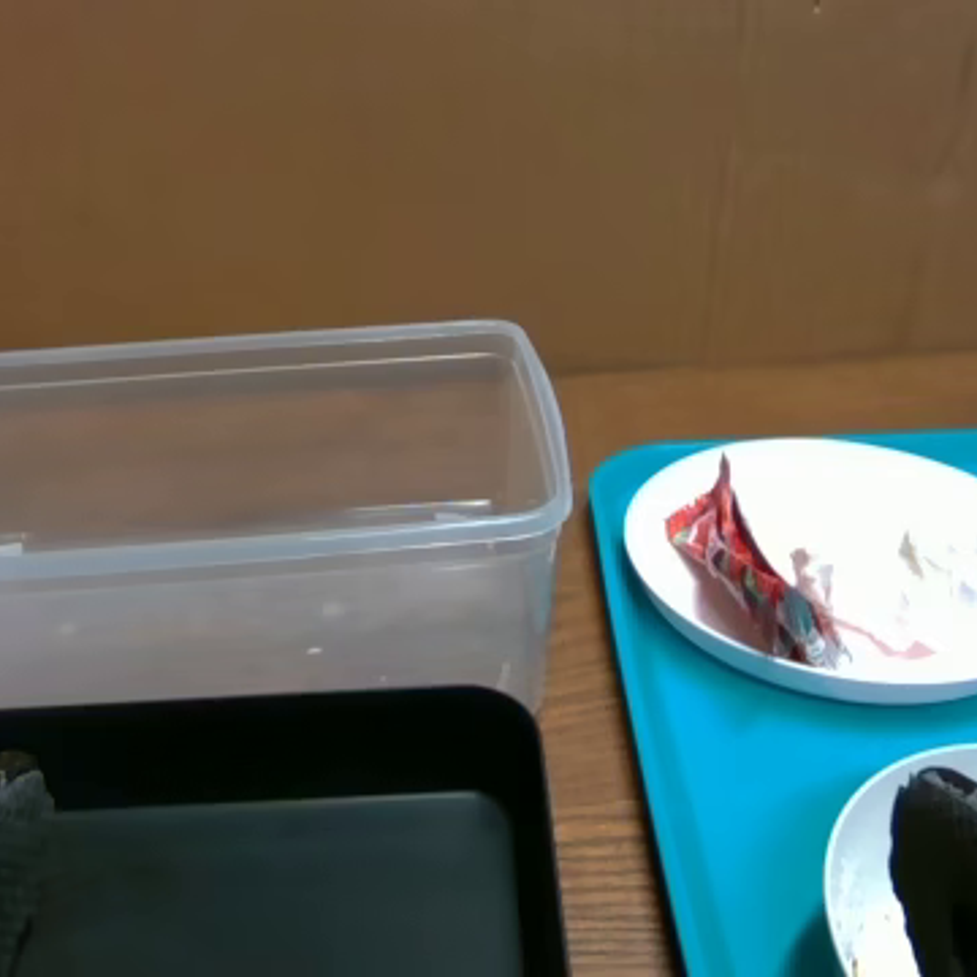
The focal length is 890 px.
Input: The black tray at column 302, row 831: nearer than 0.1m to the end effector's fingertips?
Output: No
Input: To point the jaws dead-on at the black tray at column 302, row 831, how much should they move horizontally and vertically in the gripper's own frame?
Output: Left by 0.056m, down by 0.153m
